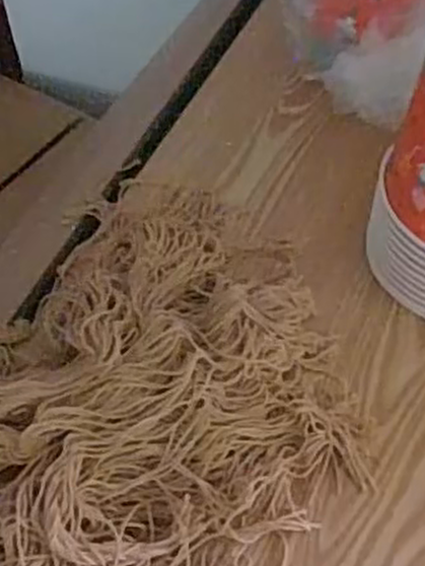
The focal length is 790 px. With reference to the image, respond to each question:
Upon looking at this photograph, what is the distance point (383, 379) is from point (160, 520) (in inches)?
7.66

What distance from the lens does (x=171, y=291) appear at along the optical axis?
58.7cm

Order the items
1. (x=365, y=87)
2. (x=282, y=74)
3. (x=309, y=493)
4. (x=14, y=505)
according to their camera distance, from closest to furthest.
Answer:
(x=14, y=505) < (x=309, y=493) < (x=365, y=87) < (x=282, y=74)

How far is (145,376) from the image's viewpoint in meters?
0.52

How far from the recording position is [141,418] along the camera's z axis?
49.9 cm

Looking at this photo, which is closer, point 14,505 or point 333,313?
point 14,505

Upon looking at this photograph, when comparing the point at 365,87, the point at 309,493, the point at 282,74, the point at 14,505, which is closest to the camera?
the point at 14,505

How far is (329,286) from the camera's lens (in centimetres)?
62.4

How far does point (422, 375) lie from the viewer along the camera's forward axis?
22.73 inches

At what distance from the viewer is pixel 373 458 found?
53.1 cm

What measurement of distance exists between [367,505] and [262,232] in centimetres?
24.5

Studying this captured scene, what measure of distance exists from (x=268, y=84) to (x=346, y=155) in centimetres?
12.7

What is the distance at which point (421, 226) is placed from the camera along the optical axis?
55.6 centimetres

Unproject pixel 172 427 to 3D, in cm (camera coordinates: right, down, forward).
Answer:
(-2.6, 9.3, 50.0)

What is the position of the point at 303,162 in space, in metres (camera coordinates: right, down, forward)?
(0.081, -0.106, 0.716)

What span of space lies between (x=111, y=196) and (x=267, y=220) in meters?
0.15

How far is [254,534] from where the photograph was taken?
49.5cm

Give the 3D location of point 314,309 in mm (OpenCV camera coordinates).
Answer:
(78, 21, 605)

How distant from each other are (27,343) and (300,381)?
0.679 feet

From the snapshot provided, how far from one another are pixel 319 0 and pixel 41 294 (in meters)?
0.37

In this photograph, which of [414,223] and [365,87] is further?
[365,87]

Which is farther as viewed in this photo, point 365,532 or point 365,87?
point 365,87

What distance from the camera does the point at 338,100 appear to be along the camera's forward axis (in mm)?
737
